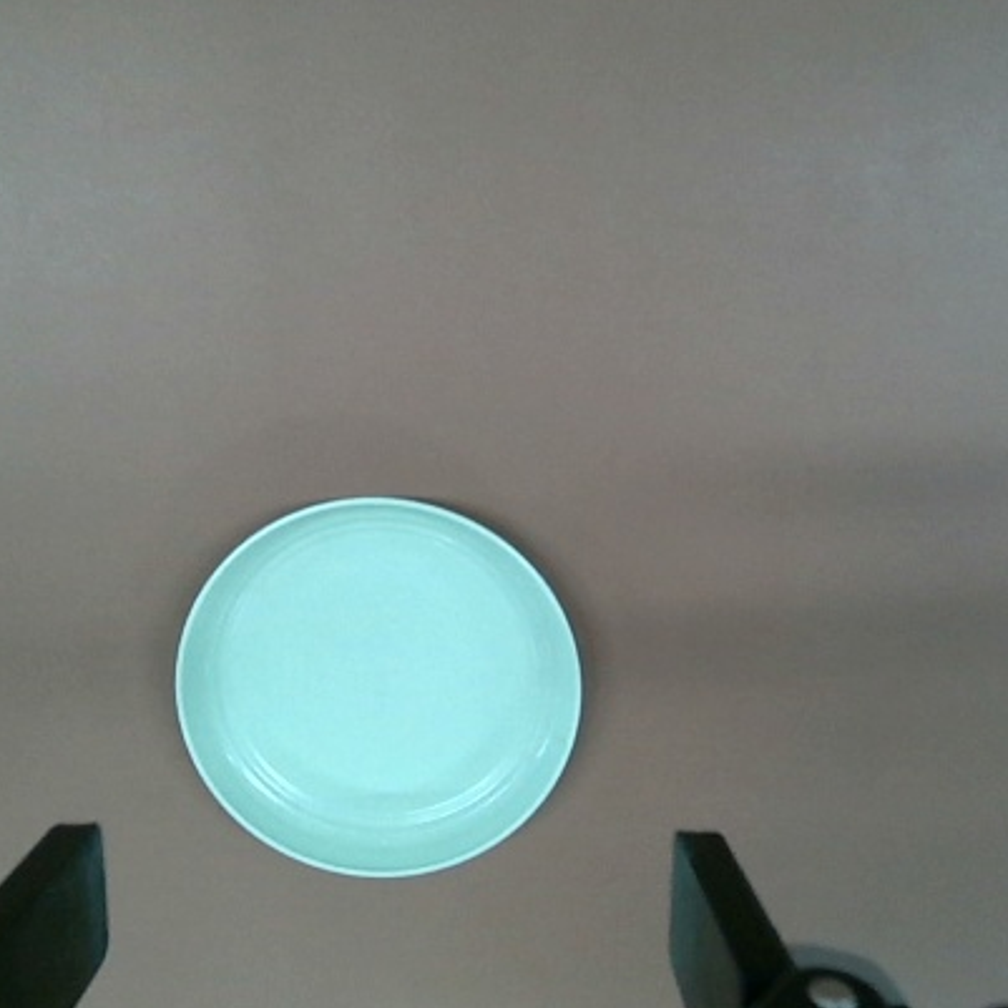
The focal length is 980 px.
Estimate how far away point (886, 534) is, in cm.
47.7
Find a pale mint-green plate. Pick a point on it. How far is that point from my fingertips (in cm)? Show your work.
Where the fingertips would meet: at (397, 853), depth: about 16.4 cm
Pale mint-green plate: at (380, 690), depth: about 49.6 cm
Ahead = object depth - fingertip depth = 49.6 - 16.4 = 33.2 cm
Right of the fingertips: about -3.0 cm
Down from the fingertips: about 3.7 cm
Straight-line distance = sqrt(ahead^2 + right^2 + down^2) = sqrt(33.2^2 + (-3.0)^2 + 3.7^2) = 33.5 cm
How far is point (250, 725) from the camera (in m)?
0.498
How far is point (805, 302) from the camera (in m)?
0.456
